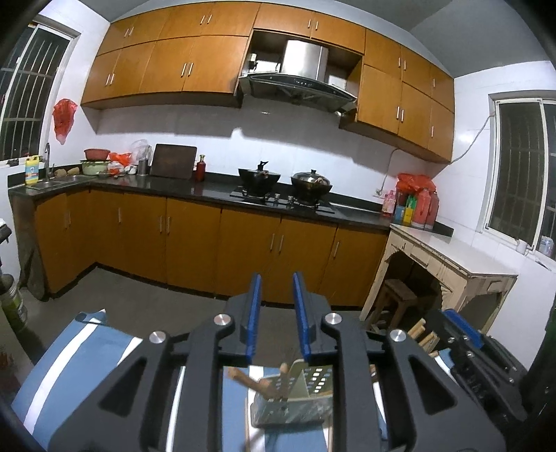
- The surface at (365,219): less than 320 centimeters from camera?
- Yes.
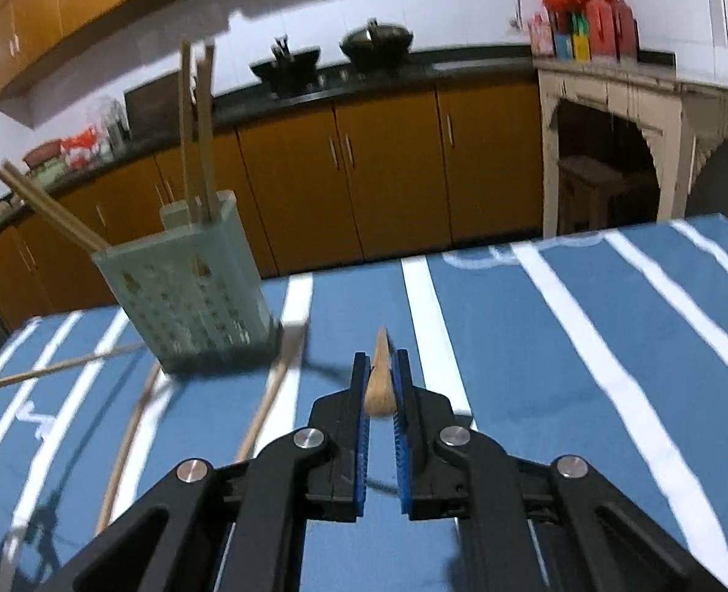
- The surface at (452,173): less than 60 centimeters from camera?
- No.
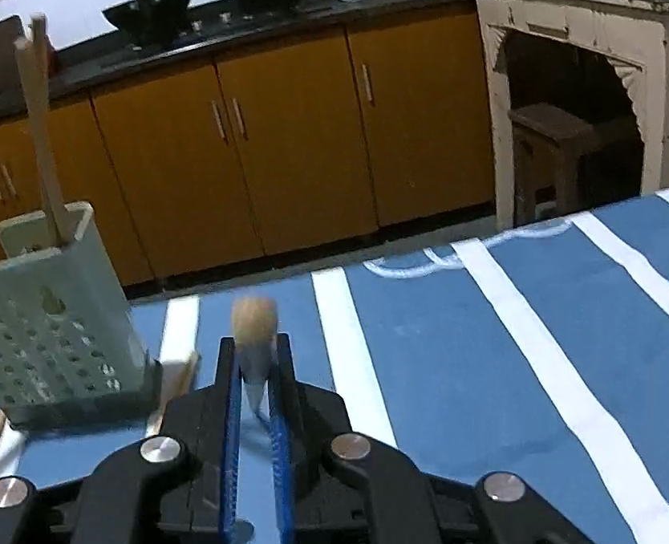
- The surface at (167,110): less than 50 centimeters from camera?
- No.
